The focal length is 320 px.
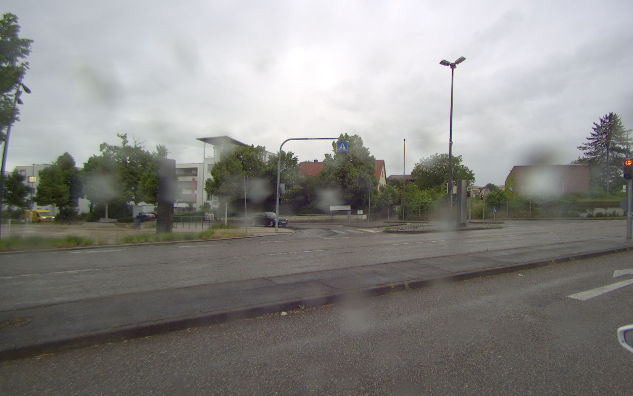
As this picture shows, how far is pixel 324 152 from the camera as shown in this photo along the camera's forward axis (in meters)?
44.9

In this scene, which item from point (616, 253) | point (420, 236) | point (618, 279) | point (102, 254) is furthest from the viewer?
point (420, 236)

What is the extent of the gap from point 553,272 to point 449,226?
39.9ft

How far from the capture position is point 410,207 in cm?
4316

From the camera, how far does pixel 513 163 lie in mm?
72612

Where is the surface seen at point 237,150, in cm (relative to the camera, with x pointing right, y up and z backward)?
(-1221, 718, -4840)

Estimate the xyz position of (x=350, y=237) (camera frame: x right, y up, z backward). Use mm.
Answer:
(1313, -1492, -13529)

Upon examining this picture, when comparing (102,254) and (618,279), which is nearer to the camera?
(618,279)

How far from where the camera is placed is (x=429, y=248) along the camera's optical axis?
1011cm

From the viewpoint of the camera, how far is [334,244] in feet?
36.3

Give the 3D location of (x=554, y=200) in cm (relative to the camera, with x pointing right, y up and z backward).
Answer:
(2744, -5, -3777)

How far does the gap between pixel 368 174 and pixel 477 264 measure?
3572 cm

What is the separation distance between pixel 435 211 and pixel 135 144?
53626 millimetres

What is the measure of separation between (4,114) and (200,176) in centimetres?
6899

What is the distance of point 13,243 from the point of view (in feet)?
32.5

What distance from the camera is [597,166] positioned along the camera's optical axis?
68.6 m

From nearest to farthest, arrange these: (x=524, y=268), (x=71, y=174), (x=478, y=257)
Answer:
(x=524, y=268) < (x=478, y=257) < (x=71, y=174)

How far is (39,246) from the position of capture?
10.0 m

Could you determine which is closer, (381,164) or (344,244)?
(344,244)

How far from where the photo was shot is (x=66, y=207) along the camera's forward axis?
68434 mm

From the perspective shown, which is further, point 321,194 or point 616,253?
point 321,194

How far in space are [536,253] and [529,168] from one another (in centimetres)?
7496

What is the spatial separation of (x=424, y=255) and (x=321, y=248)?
3.33 metres
